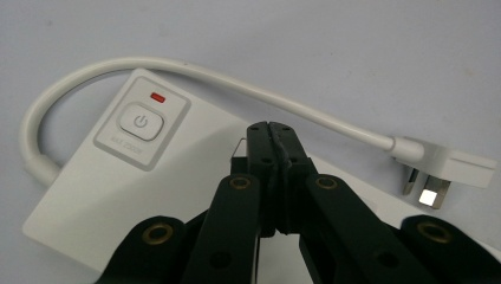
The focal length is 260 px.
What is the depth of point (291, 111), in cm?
13.6
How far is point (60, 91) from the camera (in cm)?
13.6
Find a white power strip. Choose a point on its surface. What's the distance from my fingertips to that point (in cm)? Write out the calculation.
Where the fingertips would meet: pixel (272, 159), depth: about 11.4 cm
White power strip: pixel (144, 169), depth: about 11.2 cm
Ahead = object depth - fingertip depth = 11.2 - 11.4 = -0.2 cm
Right of the fingertips: about -5.6 cm
Down from the fingertips: about 0.5 cm
Straight-line distance = sqrt(ahead^2 + right^2 + down^2) = sqrt((-0.2)^2 + (-5.6)^2 + 0.5^2) = 5.6 cm
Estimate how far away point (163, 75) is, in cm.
15.1
